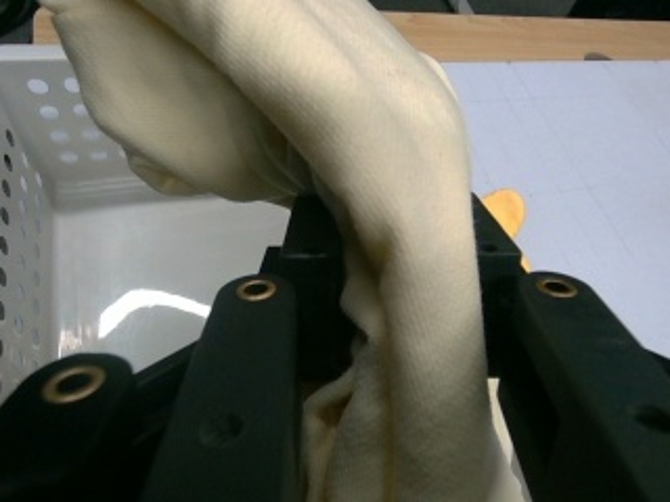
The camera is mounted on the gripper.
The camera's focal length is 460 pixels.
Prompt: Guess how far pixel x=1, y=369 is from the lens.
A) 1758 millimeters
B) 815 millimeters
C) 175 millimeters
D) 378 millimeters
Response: C)

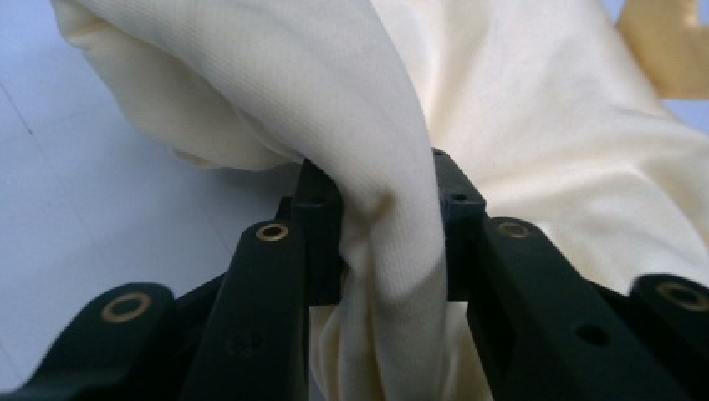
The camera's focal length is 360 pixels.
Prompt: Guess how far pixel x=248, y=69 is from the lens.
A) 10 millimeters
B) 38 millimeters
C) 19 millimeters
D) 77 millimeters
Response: D)

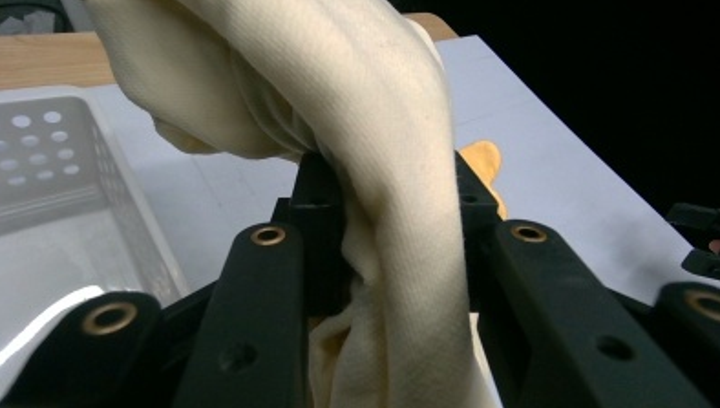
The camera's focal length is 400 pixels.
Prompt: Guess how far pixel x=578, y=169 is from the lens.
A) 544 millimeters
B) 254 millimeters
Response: A)

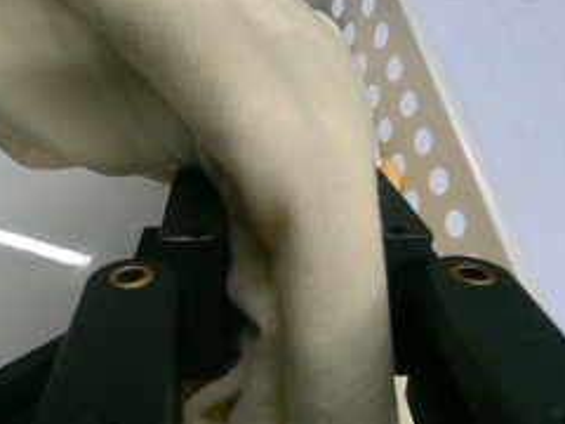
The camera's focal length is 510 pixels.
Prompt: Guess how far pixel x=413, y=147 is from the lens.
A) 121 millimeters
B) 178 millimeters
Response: B)

